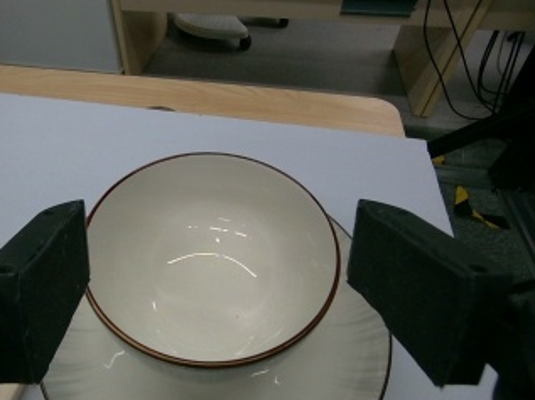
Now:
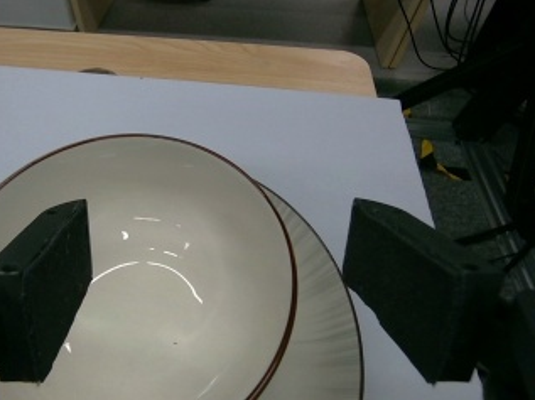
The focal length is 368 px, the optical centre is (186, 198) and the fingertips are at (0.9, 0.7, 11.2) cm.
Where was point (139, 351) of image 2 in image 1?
[208, 321]
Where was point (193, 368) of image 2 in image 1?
[251, 335]
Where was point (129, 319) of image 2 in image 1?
[199, 297]
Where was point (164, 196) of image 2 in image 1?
[232, 200]
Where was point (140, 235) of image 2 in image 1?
[208, 232]
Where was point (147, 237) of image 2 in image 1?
[214, 234]
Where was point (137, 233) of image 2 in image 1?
[206, 231]
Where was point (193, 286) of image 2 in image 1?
[253, 273]
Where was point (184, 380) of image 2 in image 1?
[245, 345]
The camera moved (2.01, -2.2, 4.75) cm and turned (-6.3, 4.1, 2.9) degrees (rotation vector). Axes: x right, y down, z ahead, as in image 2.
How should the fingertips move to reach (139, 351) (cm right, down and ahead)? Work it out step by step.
Match in image 1: (208, 321)
Lens distortion: small
Without the rotation = (208, 321) rotated by (6.3, -4.1, -2.9) degrees = (186, 277)
Parallax in y = 277 - 351 = -74 px
Pixels from centre = 277 - 198 = 79 px
Depth = (focal length * move down - pixels from centre * move ahead) / parallax = (368 * (-2.2) - 79 * 4.75) / (-74) = (-809.6 - 375.25) / (-74) = -1184.85 / (-74) = 16.0 cm
Right of the camera = (x - centre x) * depth / focal length = (139 - 186) * 16.0 / 368 = -2.0 cm
Down from the camera = (y - centre y) * depth / focal length = (351 - 198) * 16.0 / 368 = 6.7 cm
Offset = (right, down, depth) - fingertips = (-2.0, 6.7, 16.0) - (0.9, 0.7, 11.2) = (-2.9, 6.0, 4.8) cm
Is that point where the fingertips would close? no
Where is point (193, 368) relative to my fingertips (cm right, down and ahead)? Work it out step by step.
Match in image 1: (251, 335)
Lens distortion: small
Without the rotation = (251, 335) rotated by (6.3, -4.1, -2.9) degrees = (228, 287)
Parallax in y = 287 - 368 = -81 px
Pixels from centre = 287 - 198 = 89 px
Depth = (focal length * move down - pixels from centre * move ahead) / parallax = (368 * (-2.2) - 89 * 4.75) / (-81) = (-809.6 - 422.75) / (-81) = -1232.35 / (-81) = 15.2 cm
Right of the camera = (x - centre x) * depth / focal length = (193 - 186) * 15.2 / 368 = 0.3 cm
Down from the camera = (y - centre y) * depth / focal length = (368 - 198) * 15.2 / 368 = 7.0 cm
Offset = (right, down, depth) - fingertips = (0.3, 7.0, 15.2) - (0.9, 0.7, 11.2) = (-0.6, 6.3, 4.0) cm
Is that point where the fingertips would close? no
